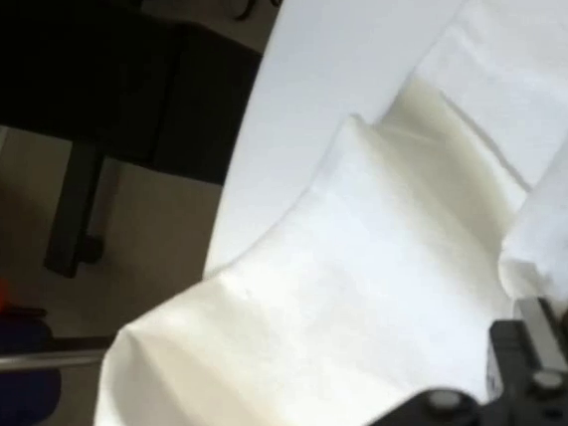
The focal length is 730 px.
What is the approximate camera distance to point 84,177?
1534 mm

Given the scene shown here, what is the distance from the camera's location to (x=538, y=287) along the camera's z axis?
160mm

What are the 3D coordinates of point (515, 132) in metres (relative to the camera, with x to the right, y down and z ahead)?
(0.061, -0.021, 0.188)

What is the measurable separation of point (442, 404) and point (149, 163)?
1.013 ft

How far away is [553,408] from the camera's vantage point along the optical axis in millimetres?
114

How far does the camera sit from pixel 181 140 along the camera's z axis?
1.344 feet

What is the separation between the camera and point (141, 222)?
1.487 metres

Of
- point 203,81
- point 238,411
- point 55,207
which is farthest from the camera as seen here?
point 55,207

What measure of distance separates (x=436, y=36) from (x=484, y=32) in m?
0.015

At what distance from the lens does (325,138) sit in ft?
0.741

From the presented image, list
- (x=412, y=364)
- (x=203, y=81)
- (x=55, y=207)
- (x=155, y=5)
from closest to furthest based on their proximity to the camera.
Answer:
(x=412, y=364) < (x=203, y=81) < (x=155, y=5) < (x=55, y=207)

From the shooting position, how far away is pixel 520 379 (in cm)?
13.3

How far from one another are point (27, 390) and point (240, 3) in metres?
0.844

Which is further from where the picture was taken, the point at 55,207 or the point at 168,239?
the point at 55,207

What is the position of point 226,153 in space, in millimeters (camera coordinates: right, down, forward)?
(-31, -33, 430)

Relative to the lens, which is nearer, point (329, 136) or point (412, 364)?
point (412, 364)

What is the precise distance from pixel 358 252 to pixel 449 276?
0.093ft

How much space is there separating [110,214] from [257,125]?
1349 millimetres

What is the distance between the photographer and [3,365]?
25.0 centimetres

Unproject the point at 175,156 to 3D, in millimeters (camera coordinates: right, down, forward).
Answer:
(-56, -29, 409)

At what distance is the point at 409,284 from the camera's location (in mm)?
189

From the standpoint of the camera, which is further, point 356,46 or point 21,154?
point 21,154

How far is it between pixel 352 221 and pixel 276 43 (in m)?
0.072
